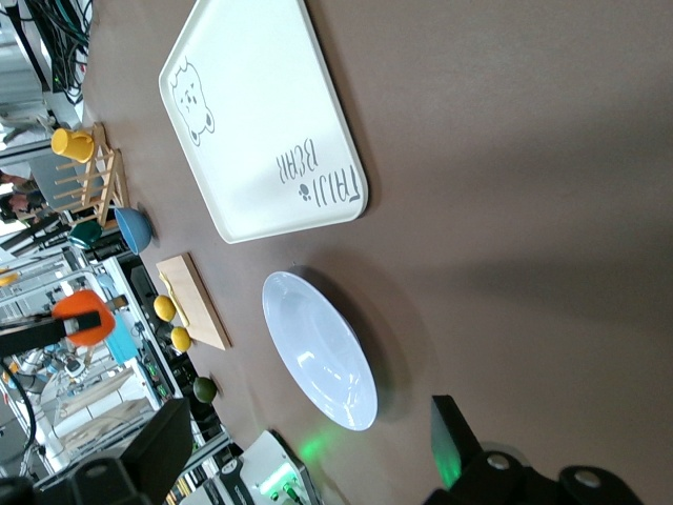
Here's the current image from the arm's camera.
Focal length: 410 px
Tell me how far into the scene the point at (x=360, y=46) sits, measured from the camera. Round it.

30 cm.

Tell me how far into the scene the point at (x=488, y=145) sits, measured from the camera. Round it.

26 cm.

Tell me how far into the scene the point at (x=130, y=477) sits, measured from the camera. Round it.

11 cm.

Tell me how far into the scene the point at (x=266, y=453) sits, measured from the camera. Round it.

90 cm.

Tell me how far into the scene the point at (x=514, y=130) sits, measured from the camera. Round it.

24 cm.

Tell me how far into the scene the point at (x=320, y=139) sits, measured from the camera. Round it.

38 cm.

